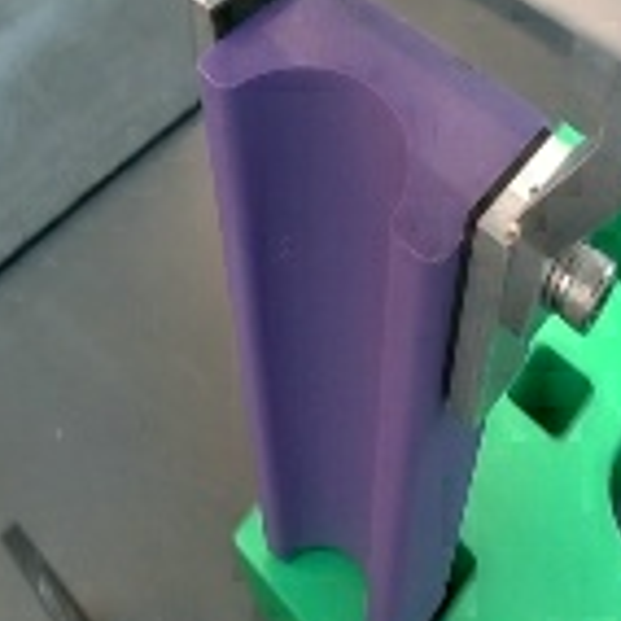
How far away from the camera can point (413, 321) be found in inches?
4.49

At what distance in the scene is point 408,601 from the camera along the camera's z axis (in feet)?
0.59

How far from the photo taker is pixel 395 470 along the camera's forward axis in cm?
13.9

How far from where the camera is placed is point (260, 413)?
18.1 centimetres

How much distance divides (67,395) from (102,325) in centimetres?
3.7

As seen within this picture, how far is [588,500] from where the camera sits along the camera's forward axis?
25.2cm

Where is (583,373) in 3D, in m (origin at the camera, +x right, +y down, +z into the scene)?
(0.113, 0.020, 0.279)

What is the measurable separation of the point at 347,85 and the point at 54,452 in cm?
26.9

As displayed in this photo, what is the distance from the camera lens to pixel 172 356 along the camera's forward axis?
36.6 centimetres

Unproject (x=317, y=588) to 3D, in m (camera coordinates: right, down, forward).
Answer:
(0.002, 0.076, 0.244)

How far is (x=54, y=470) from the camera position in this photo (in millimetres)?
339

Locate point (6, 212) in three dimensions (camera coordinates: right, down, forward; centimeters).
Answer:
(-17.8, -4.3, 40.9)

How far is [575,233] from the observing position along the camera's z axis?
0.344 ft

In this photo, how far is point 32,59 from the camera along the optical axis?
422 millimetres

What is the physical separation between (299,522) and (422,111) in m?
0.13

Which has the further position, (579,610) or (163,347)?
(163,347)

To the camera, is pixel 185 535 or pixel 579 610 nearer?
pixel 579 610

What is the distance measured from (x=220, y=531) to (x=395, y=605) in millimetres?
156

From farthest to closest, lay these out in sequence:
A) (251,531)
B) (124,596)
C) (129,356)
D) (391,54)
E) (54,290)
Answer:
(54,290)
(129,356)
(124,596)
(251,531)
(391,54)

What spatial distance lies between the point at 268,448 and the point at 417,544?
0.05 meters

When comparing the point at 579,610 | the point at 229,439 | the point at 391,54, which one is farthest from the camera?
the point at 229,439

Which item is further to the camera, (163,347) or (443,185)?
(163,347)
